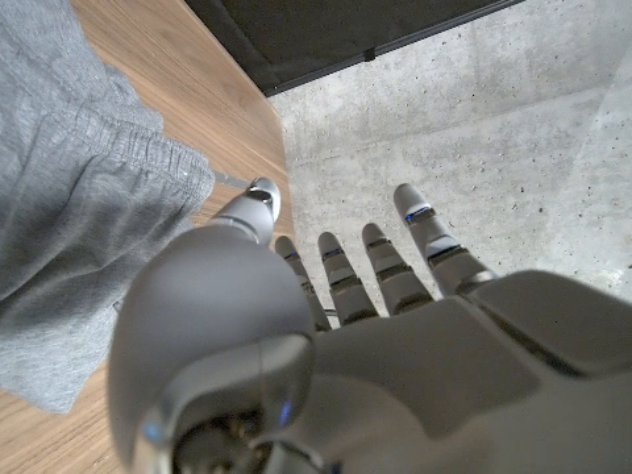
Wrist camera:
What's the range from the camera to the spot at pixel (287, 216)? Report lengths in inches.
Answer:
31.6 inches
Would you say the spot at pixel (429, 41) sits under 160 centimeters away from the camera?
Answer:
yep
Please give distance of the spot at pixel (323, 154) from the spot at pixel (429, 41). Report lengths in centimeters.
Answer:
36.2 centimeters
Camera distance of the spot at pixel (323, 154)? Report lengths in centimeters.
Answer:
84.4 centimeters
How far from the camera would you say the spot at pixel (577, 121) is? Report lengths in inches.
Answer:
30.1 inches
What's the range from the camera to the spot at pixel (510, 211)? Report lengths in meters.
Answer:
0.784 meters
